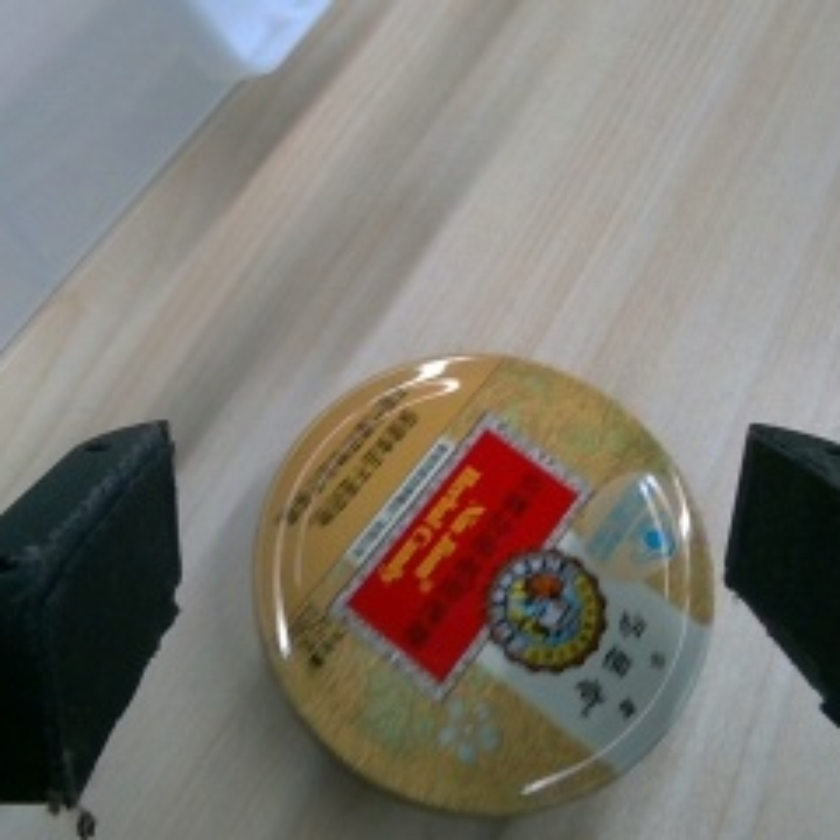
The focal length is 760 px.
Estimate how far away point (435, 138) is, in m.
0.176
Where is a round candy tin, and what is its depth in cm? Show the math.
Location: (484, 572)
Edge pixels: (267, 638), (702, 529)
Apparent size = sqrt((702 - 267)**2 + (638 - 529)**2) = 448 px
Real size ~ 6.8 cm
Distance from the camera = focal length * real size / apparent size = 760 * 6.8 / 448 = 11.5 cm
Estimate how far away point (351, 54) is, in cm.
18.5
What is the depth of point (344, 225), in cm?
16.7
